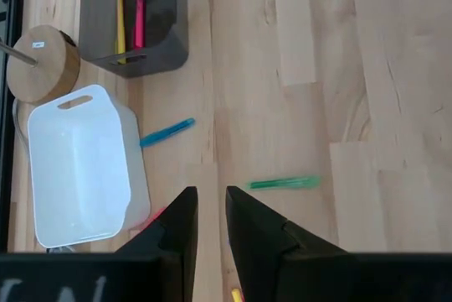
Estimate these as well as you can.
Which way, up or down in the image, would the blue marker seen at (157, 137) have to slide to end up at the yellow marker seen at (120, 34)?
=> up
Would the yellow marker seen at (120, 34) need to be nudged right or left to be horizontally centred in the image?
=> right
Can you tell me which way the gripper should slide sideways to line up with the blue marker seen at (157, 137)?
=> left
